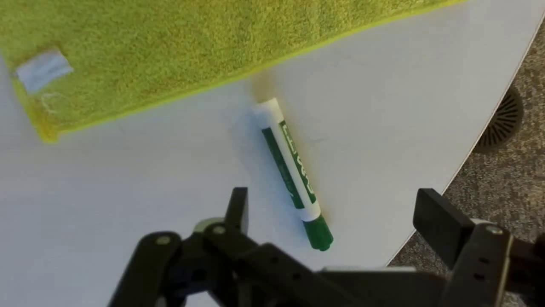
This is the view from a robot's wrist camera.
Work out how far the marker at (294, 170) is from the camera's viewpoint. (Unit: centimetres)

About 22.3 cm.

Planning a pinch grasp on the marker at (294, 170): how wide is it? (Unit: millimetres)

About 17 mm.

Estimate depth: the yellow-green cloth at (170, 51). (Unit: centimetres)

About 21.0 cm.

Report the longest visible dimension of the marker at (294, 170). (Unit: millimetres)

About 121 mm.

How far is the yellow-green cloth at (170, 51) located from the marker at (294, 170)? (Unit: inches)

About 4.6 in.

